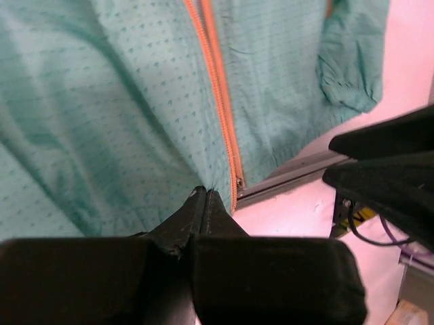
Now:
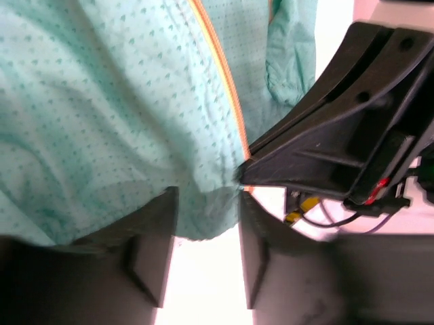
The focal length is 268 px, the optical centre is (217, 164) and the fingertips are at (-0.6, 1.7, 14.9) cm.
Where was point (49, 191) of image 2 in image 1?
[78, 185]
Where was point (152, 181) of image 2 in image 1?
[172, 183]
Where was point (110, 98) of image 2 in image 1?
[131, 99]
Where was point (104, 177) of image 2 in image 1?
[128, 175]
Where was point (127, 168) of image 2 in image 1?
[150, 168]
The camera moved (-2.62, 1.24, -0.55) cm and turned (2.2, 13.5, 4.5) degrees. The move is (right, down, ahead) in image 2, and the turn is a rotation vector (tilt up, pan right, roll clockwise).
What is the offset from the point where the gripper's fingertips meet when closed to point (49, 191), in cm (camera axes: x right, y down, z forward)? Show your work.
In image 1: (78, 185)
Lens distortion: small
Without the rotation = (78, 185) rotated by (-2.2, -13.5, -4.5) degrees = (-13, 216)
Parallax in x = -13 − 49 = -62 px
Pixels from centre = -13 − 217 = -230 px
Depth = (focal length × move right − pixels from centre × move ahead) ÷ parallax = (268 × (-2.62) − (-230) × (-0.55)) ÷ (-62) = (-702.16 − 126.5) ÷ (-62) = -828.66 ÷ (-62) = 13.4 cm
Right of the camera = (x − centre x) × depth ÷ focal length = (49 − 217) × 13.4 ÷ 268 = -8.4 cm
Down from the camera = (y − centre y) × depth ÷ focal length = (191 − 164) × 13.4 ÷ 268 = 1.4 cm
Offset = (right, down, depth) − fingertips = (-8.4, 1.4, 13.4) − (-0.6, 1.7, 14.9) = (-7.8, -0.3, -1.5) cm
Between the fingers? no
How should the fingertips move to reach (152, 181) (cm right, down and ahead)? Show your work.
In image 1: (172, 183)
Lens distortion: small
Without the rotation = (172, 183) rotated by (-2.2, -13.5, -4.5) degrees = (105, 201)
Parallax in x = 105 − 152 = -47 px
Pixels from centre = 105 − 217 = -112 px
Depth = (focal length × move right − pixels from centre × move ahead) ÷ parallax = (268 × (-2.62) − (-112) × (-0.55)) ÷ (-47) = (-702.16 − 61.6) ÷ (-47) = -763.76 ÷ (-47) = 16.3 cm
Right of the camera = (x − centre x) × depth ÷ focal length = (152 − 217) × 16.3 ÷ 268 = -4.0 cm
Down from the camera = (y − centre y) × depth ÷ focal length = (181 − 164) × 16.3 ÷ 268 = 1.0 cm
Offset = (right, down, depth) − fingertips = (-4.0, 1.0, 16.3) − (-0.6, 1.7, 14.9) = (-3.4, -0.7, 1.4) cm
Between the fingers? maybe
